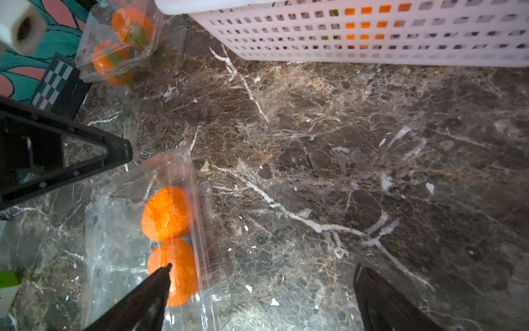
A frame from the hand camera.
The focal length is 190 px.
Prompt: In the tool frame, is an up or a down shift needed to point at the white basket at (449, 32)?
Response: up

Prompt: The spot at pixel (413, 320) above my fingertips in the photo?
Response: no

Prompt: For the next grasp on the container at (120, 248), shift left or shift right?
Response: left

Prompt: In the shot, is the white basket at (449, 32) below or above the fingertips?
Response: above

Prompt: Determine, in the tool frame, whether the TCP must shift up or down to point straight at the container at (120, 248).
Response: down

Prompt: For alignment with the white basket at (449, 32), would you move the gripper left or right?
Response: right

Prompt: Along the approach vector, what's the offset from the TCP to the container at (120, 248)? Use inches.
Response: about 5.0 in

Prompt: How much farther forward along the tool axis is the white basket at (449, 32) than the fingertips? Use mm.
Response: about 90 mm

